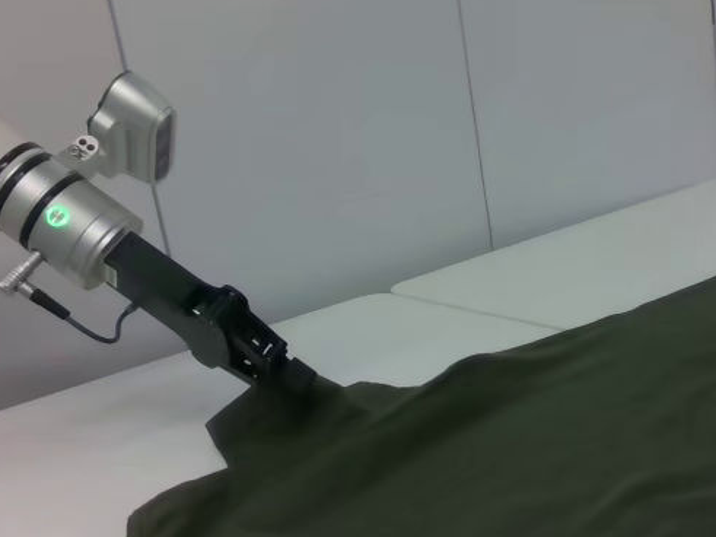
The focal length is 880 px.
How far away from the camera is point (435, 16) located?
1000mm

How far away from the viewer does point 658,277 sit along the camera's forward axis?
0.821 meters

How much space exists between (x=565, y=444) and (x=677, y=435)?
6.2 cm

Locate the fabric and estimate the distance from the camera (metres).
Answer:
[581,451], 0.493 metres

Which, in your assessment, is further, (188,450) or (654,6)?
(654,6)

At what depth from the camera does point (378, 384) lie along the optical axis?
65.3 centimetres

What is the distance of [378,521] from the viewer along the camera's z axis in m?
0.455

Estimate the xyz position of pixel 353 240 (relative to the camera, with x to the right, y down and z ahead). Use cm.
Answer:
(-0.5, -3.2, 99.4)

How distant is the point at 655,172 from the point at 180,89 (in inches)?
26.24

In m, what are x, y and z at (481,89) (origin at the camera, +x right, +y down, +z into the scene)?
(0.148, -0.214, 1.046)

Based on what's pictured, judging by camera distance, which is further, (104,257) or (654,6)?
(654,6)

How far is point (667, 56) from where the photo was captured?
1170mm

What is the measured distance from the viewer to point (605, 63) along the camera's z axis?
1126 mm

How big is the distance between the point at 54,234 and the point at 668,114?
88.7cm

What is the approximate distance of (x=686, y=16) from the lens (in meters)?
1.172

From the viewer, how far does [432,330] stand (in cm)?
78.0

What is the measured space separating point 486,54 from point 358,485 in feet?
2.228

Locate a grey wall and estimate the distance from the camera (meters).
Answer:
[508, 70], 1.058 meters

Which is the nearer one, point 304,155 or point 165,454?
point 165,454
